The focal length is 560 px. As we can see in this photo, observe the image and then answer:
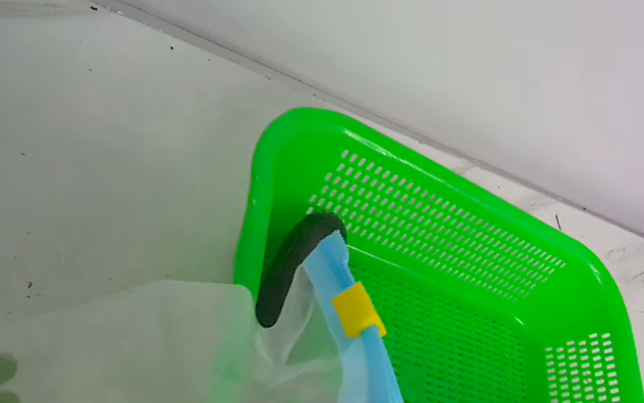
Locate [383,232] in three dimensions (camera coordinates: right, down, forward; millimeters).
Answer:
(53, 25, 466)

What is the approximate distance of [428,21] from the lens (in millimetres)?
506

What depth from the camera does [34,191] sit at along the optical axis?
15.11 inches

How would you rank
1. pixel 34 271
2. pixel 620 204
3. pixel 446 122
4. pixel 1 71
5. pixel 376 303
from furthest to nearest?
1. pixel 620 204
2. pixel 446 122
3. pixel 376 303
4. pixel 1 71
5. pixel 34 271

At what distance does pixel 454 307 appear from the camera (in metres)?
0.51

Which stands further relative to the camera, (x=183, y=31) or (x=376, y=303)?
(x=183, y=31)

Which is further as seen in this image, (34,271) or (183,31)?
(183,31)

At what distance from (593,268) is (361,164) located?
23.9cm

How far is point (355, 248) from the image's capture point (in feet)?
1.57

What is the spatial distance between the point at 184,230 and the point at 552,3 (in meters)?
0.35

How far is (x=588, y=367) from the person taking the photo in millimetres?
479

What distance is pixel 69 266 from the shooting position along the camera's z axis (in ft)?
1.22

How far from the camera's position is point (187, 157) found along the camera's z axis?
0.45m

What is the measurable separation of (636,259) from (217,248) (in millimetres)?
609

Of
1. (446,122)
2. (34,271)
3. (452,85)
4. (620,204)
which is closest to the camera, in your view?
(34,271)

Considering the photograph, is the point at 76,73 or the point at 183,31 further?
the point at 183,31

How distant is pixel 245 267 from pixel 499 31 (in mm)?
338

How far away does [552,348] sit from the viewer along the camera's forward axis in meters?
0.52

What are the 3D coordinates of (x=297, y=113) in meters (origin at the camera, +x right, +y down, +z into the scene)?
(-0.013, -0.052, 0.388)

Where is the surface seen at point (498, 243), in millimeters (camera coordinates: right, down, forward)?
(157, 35, 475)

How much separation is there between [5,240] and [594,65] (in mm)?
511

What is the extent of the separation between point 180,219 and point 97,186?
0.182ft

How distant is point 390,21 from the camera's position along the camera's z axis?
1.667 ft
